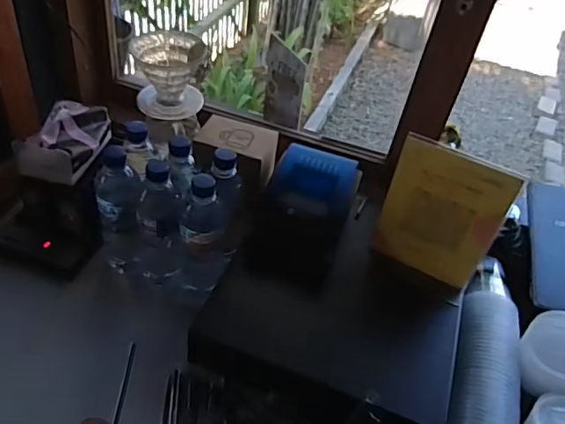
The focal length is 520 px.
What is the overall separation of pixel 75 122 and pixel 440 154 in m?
0.55

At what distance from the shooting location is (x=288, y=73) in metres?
1.00

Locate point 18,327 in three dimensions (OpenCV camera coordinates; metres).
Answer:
(-0.411, 0.180, 0.785)

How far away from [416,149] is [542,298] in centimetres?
34.0

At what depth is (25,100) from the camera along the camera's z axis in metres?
0.86

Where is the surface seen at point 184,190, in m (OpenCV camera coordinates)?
(-0.139, -0.030, 0.726)

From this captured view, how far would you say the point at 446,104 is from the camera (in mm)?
849

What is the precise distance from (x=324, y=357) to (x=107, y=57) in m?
0.71

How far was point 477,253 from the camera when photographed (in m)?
0.71

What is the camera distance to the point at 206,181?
26.42 inches

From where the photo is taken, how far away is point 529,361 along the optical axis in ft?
2.35

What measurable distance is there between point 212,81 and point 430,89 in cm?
162.2

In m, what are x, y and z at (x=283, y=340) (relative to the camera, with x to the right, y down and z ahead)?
(0.001, 0.188, 0.760)

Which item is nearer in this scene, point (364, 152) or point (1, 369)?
point (1, 369)

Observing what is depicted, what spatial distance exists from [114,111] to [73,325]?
18.86 inches

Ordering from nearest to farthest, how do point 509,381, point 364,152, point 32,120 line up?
point 509,381
point 32,120
point 364,152

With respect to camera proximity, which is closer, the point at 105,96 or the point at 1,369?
the point at 1,369

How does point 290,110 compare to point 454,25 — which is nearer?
point 454,25

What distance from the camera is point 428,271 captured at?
784 mm

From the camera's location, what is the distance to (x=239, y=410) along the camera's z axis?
65.5 cm

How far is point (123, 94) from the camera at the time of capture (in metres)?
1.08

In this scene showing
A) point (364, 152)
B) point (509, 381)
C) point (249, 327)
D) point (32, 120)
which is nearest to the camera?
point (509, 381)

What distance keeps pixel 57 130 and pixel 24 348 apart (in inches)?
13.40
